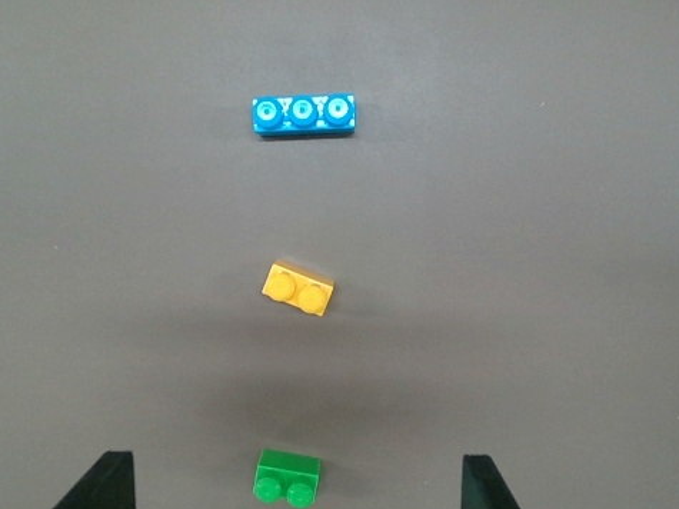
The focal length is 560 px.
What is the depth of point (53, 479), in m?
0.592
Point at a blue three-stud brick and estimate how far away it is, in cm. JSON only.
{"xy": [305, 115], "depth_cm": 49.9}
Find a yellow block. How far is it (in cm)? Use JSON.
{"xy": [298, 289], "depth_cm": 52.4}
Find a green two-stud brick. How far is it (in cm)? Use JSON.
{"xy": [286, 478], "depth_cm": 54.7}
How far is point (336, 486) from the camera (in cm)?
59.3
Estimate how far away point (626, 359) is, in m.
0.577
